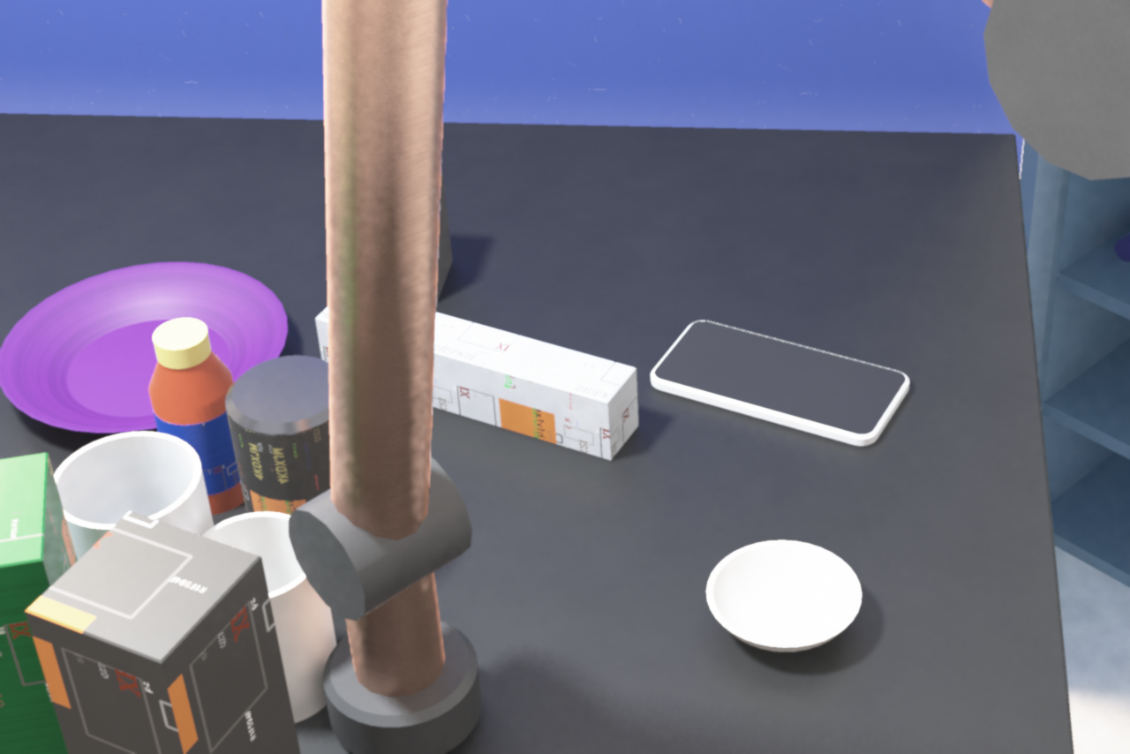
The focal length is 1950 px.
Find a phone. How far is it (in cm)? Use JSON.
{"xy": [781, 382], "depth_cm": 118.5}
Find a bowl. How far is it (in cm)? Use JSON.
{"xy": [784, 595], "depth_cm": 104.3}
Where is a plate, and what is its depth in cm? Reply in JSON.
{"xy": [109, 345], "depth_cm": 126.1}
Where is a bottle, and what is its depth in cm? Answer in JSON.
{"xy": [196, 405], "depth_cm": 108.1}
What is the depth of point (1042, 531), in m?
1.079
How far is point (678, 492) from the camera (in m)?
1.121
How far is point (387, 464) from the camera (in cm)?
85.6
